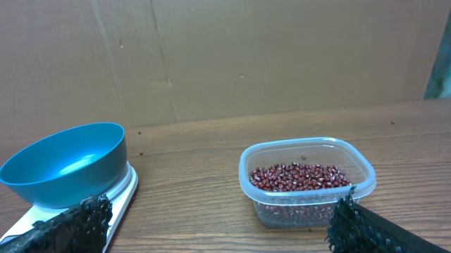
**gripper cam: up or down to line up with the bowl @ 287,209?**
down

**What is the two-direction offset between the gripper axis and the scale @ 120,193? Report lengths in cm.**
16.3 to the left / 17.3 down

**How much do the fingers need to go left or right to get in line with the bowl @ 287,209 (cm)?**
7.3 to the right

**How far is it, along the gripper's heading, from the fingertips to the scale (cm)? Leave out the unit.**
20.6

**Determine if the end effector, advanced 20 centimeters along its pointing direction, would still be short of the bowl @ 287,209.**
nope

